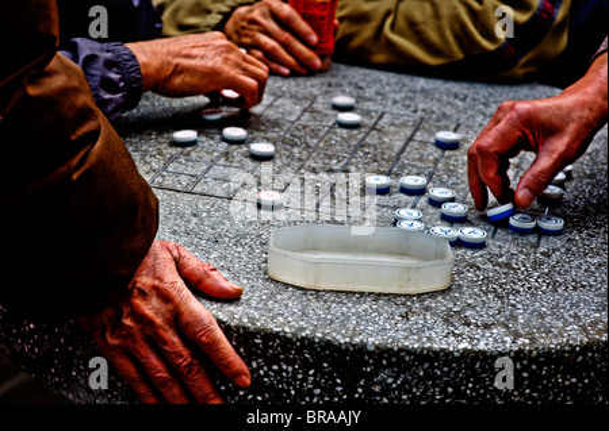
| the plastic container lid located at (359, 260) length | 0.185 m |
